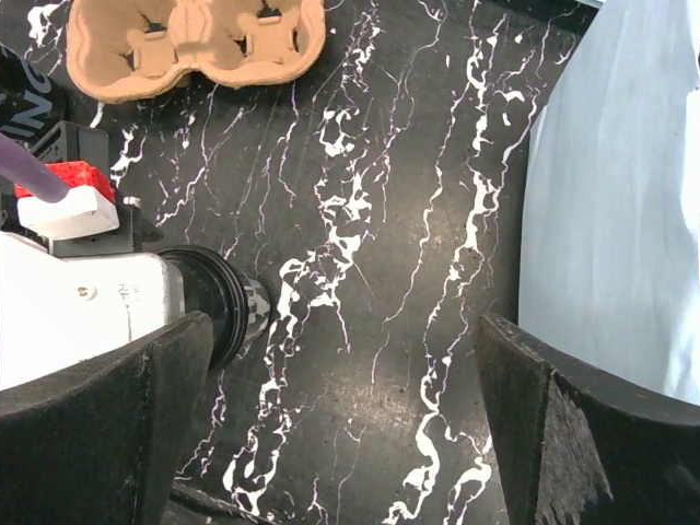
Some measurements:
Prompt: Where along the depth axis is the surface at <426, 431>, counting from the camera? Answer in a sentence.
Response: Looking through the camera, the surface at <426, 431> is about 37.8 cm away.

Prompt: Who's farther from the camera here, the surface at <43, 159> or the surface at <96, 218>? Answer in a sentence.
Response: Of the surface at <43, 159> and the surface at <96, 218>, the one farther from the camera is the surface at <43, 159>.

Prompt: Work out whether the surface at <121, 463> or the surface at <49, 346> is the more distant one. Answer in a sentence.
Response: Ranking the surface at <121, 463> and the surface at <49, 346> by depth, the farther comes out as the surface at <49, 346>.

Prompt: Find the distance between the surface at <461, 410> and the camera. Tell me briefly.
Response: The surface at <461, 410> sits 37.4 cm from the camera.

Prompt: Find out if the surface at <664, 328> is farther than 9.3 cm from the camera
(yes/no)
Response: yes

